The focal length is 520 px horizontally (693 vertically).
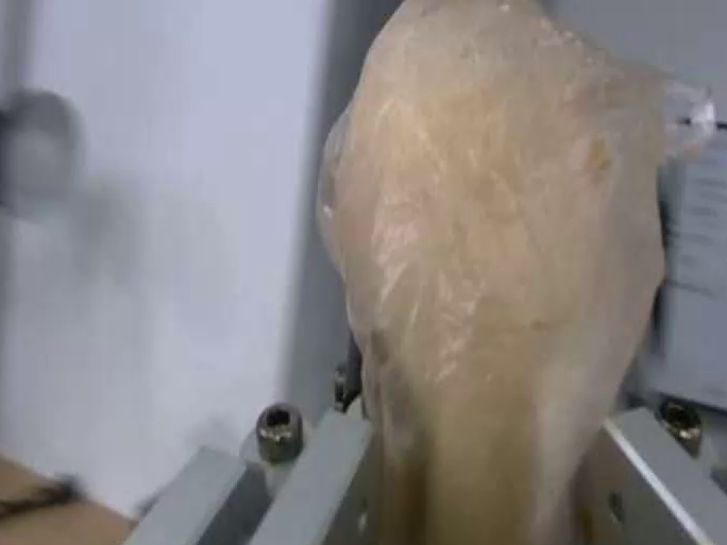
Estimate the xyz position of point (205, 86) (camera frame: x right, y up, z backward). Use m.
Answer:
(-0.221, 0.196, -0.743)

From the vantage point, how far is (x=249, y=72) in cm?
71.6

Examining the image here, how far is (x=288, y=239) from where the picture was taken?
2.314 feet

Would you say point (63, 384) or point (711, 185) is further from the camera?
point (711, 185)

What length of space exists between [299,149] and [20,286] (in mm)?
534

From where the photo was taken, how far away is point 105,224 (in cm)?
81.7

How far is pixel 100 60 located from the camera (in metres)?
0.810

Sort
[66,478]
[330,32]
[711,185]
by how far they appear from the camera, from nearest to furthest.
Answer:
[330,32], [66,478], [711,185]

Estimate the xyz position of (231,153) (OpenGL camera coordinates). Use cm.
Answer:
(-18.3, 12.4, -73.3)

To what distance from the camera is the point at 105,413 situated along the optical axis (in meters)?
0.825

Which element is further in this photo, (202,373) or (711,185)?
(711,185)

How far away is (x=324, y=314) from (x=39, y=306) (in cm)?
47.2

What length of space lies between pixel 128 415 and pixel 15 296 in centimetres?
26.7

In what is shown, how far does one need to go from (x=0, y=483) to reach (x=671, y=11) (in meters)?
2.522

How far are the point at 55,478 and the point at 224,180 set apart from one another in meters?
0.483

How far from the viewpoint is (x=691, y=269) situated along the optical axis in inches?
89.79

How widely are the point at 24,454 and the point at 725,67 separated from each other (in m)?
2.610

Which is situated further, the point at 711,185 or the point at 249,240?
the point at 711,185

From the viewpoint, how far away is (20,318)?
88.3cm

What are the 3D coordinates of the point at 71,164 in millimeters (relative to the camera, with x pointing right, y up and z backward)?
(-385, 107, -705)

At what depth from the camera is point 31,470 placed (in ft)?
2.898

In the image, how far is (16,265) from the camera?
0.884 metres

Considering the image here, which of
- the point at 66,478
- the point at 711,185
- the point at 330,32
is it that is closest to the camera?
the point at 330,32
